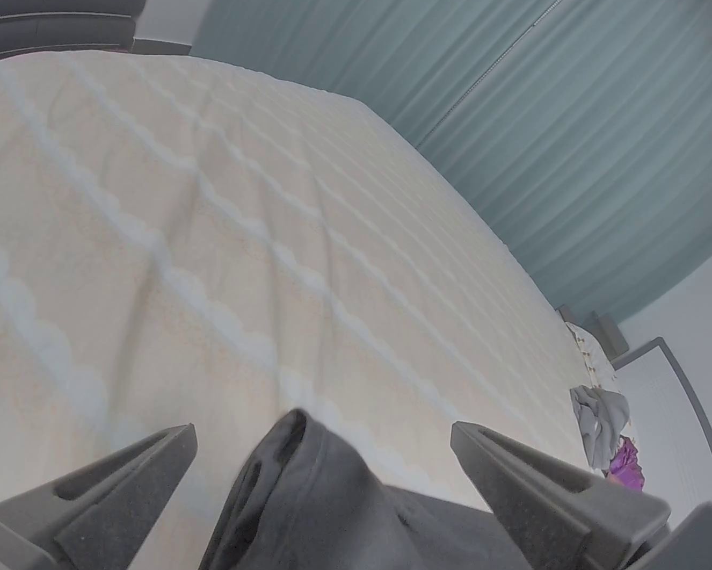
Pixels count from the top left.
What is the depth separation between the surface at (256, 501) and the surface at (333, 69), the farther of the two?
49.9 inches

Does the surface at (488, 336) fall at a range of less than 8.6 inches from the camera?
no

Is the surface at (201, 135) more in the foreground than the surface at (524, 235)?
yes

If you measured from the camera, would the surface at (323, 462) or the surface at (342, 228) be closer?
the surface at (323, 462)

Any idea how far the surface at (333, 69) is from the surface at (323, 462)?
71.8 inches

